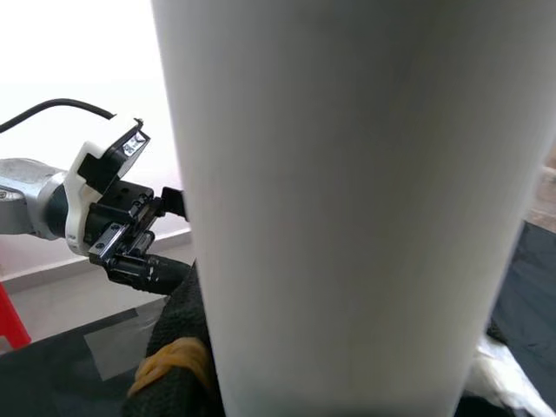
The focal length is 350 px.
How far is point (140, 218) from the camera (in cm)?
31.5
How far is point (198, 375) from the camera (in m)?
0.07
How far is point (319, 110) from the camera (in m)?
0.04
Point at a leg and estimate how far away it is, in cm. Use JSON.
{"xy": [348, 209], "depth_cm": 4.8}
